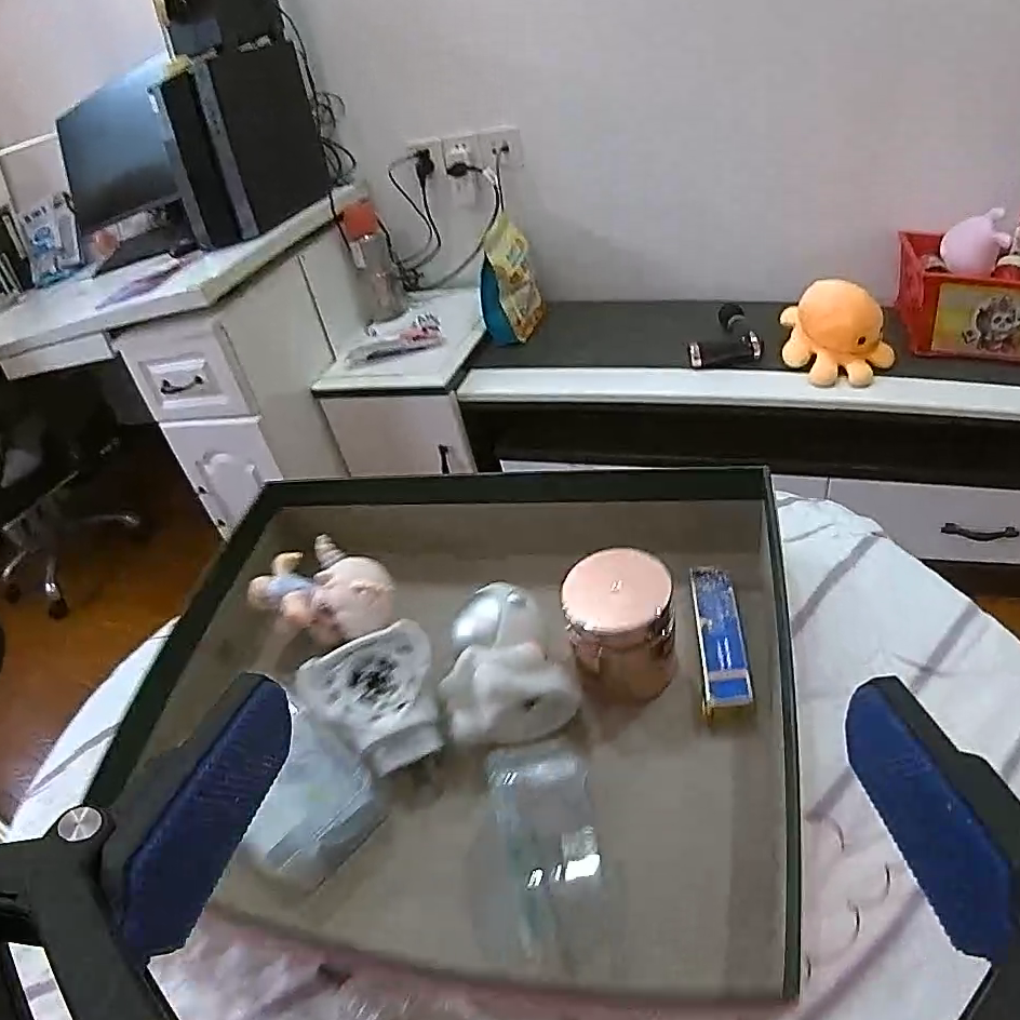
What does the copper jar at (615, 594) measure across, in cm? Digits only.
4.3

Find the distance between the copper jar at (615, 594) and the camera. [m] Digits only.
0.265

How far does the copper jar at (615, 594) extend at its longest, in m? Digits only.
0.065

